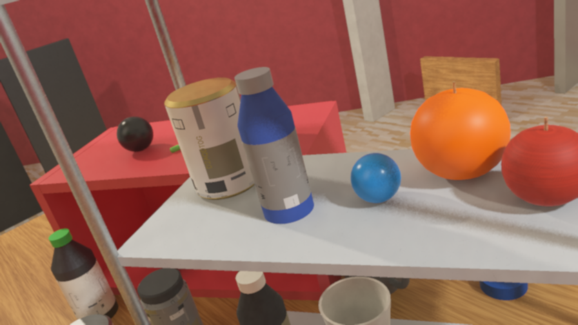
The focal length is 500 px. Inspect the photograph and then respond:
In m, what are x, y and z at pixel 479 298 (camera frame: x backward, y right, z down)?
(-0.655, 0.249, 0.178)

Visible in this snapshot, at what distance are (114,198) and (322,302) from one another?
518mm

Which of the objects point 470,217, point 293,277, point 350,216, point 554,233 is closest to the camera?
point 554,233

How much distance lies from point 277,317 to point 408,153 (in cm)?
22.6

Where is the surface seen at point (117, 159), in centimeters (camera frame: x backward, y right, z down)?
(-79.5, -27.2, -0.5)

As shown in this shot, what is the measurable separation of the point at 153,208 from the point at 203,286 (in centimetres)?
30.0

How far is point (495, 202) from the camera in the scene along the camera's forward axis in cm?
40.3

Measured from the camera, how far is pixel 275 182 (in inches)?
16.93

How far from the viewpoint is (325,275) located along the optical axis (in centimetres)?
69.6

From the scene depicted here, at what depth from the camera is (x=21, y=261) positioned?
1036 millimetres

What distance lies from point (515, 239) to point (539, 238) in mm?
16

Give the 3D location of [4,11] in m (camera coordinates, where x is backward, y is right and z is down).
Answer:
(-0.370, -0.210, -0.111)

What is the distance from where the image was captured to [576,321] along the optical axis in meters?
0.589

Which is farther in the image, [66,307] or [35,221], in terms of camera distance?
[35,221]

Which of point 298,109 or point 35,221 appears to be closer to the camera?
point 298,109

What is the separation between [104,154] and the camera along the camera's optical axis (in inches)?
32.79

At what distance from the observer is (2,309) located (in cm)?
89.3

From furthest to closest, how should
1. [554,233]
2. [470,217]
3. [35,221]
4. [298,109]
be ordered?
[35,221]
[298,109]
[470,217]
[554,233]

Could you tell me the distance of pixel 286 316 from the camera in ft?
1.845

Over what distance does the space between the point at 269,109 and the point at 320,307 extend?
268 millimetres

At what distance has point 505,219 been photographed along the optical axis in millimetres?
381

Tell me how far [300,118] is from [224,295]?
11.70 inches
